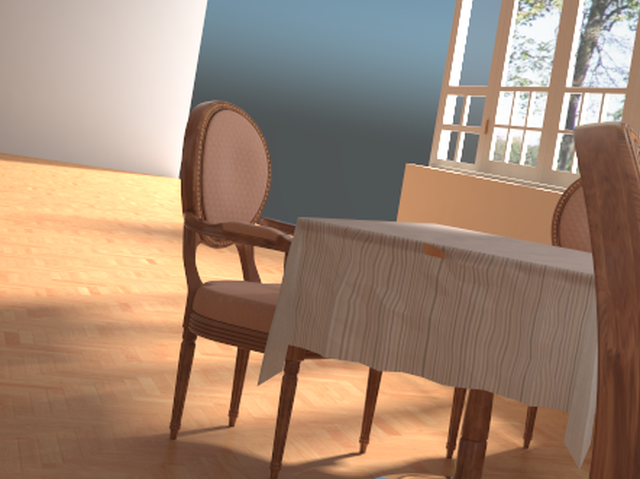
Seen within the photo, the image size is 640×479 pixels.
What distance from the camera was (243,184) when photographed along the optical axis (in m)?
3.71

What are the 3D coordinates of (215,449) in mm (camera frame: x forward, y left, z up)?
(3545, 276, -562)

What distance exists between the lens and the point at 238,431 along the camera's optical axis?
378 cm

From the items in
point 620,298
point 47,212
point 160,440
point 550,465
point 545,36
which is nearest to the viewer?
point 620,298

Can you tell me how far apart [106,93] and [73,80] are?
455mm

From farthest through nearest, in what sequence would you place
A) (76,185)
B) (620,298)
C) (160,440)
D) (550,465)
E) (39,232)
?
(76,185)
(39,232)
(550,465)
(160,440)
(620,298)

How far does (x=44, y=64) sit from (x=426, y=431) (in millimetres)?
14050

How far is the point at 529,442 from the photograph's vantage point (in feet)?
13.4

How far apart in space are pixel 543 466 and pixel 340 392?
93 centimetres

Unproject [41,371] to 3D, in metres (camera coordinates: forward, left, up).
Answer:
(4.23, 0.87, -0.41)

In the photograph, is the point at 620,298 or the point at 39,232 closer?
the point at 620,298

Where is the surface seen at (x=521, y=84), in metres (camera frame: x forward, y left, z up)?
(6.75, -1.07, 0.82)

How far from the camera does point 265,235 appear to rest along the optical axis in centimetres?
332

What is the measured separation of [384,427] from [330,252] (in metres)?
1.21

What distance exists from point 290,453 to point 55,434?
62 cm

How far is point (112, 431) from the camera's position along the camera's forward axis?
3.58 m

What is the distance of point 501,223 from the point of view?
20.9 ft

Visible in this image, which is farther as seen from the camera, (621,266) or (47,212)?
(47,212)

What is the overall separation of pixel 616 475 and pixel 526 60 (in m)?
5.97

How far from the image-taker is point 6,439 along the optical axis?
337 cm

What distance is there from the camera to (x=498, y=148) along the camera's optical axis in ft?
22.8

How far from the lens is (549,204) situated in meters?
5.86

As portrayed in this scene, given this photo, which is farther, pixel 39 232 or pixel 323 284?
pixel 39 232
